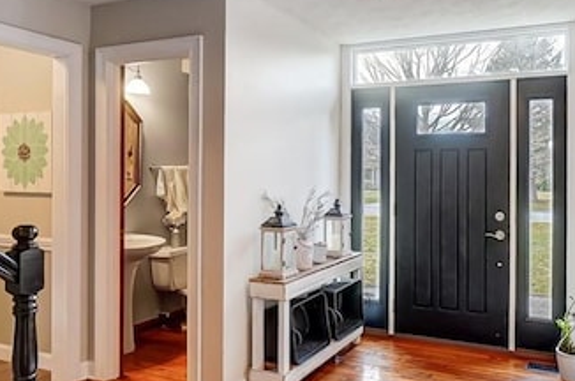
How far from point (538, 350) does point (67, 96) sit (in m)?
3.88

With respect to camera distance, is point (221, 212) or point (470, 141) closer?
point (221, 212)

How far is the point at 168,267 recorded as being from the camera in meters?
4.65

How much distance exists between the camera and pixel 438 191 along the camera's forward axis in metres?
4.08

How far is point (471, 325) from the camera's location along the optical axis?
155 inches

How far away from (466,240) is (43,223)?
3249 millimetres

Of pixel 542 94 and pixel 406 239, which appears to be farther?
pixel 406 239

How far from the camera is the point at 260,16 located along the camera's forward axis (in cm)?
341

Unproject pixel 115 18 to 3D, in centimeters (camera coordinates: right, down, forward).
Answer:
(-111, -116, 360)

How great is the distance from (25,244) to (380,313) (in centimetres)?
302

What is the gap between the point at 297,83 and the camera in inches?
152

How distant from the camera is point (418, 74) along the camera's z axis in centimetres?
419

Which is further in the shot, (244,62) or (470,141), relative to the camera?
(470,141)

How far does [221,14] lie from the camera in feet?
10.3

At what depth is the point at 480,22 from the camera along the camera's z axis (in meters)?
3.56

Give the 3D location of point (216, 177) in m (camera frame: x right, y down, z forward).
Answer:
(-0.40, -0.08, 3.16)

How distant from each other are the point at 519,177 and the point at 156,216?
3311mm

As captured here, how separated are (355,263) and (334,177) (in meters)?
0.83

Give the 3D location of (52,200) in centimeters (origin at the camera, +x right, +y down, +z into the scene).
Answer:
(-161, 6, 394)

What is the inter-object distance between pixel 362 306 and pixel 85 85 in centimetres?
270

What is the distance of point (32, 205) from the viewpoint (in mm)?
4150
